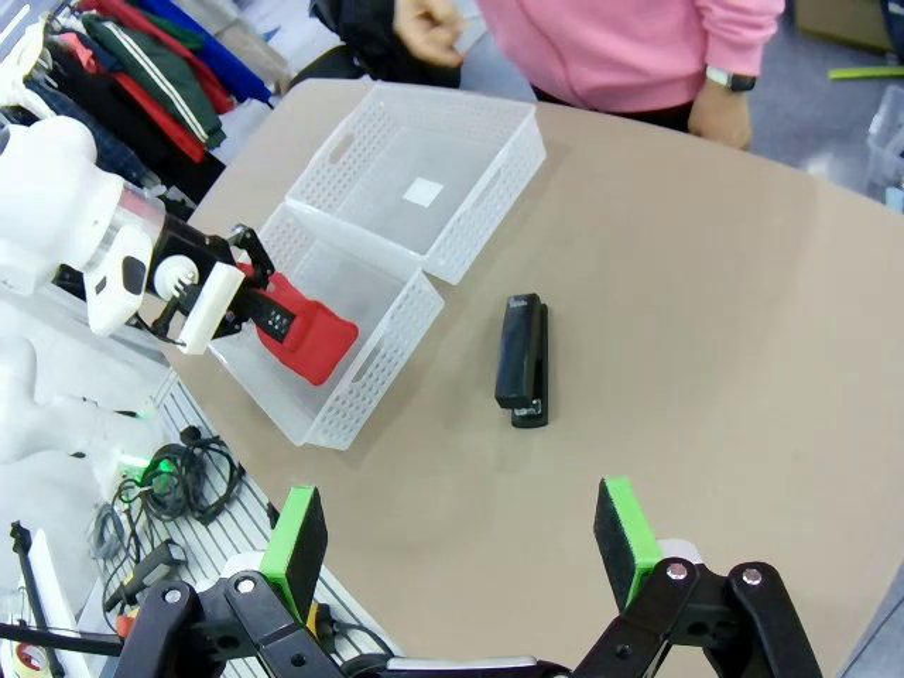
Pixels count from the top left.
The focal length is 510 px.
1. how long is the thing, the stapler
Reply in plain English.
Somewhere around 119mm.
